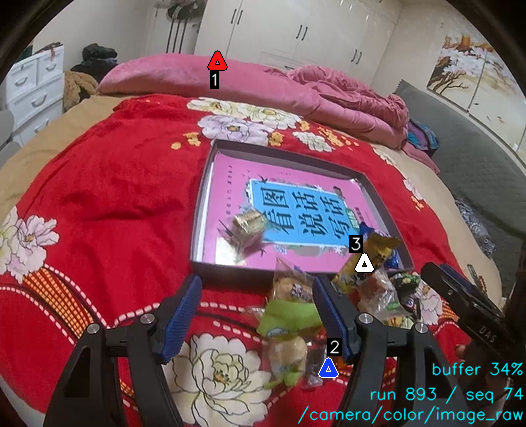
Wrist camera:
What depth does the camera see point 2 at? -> 137 millimeters
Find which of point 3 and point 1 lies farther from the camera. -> point 1
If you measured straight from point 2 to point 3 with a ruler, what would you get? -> 99 millimeters
